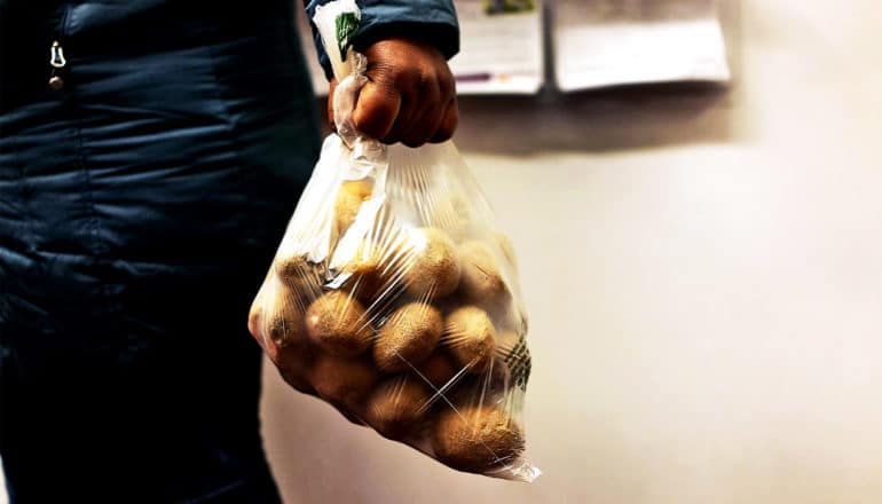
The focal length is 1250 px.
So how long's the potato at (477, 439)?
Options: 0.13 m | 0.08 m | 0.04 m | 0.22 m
0.08 m

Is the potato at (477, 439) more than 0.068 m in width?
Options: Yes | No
No

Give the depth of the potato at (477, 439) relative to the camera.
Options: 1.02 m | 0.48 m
1.02 m

